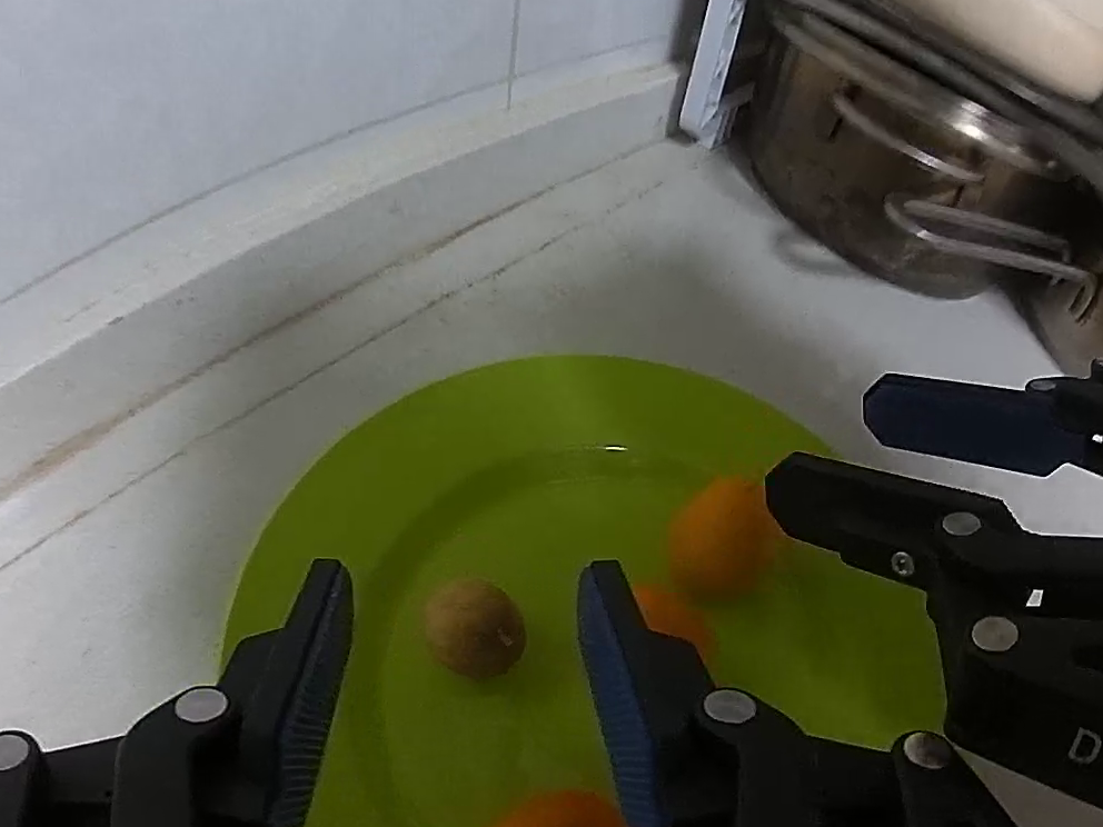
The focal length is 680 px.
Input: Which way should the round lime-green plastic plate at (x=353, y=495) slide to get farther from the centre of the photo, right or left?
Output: Left
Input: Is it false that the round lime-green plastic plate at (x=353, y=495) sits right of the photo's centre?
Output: Yes
